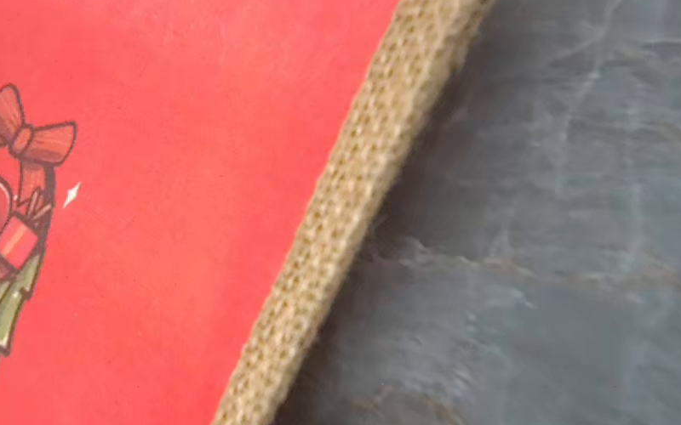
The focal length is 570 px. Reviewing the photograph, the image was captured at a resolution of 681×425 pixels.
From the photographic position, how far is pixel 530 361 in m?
0.098

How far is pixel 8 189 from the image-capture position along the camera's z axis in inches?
5.40

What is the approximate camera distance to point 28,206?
0.131 meters

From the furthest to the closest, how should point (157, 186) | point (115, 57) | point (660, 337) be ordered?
point (115, 57) > point (157, 186) > point (660, 337)

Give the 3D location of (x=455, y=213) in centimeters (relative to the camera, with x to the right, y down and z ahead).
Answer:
(1.9, 0.0, 10.9)

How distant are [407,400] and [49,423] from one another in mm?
69

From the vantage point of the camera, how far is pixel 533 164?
0.109m

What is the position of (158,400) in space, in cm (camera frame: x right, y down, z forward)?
(-3.3, 3.2, 10.0)

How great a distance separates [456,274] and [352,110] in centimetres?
3.1

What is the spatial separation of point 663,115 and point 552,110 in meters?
0.015

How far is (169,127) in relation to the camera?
0.119 meters

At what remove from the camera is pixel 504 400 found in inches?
3.80

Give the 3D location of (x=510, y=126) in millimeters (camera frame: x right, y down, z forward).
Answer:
(28, -14, 112)

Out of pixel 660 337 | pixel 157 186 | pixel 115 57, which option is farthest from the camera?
pixel 115 57

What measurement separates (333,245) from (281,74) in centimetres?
3.5

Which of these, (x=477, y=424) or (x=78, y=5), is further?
(x=78, y=5)

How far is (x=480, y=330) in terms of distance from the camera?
101mm

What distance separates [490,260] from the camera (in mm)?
105

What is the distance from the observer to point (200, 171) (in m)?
0.112

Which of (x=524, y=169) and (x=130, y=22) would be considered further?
(x=130, y=22)

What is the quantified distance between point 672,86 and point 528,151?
0.073 ft
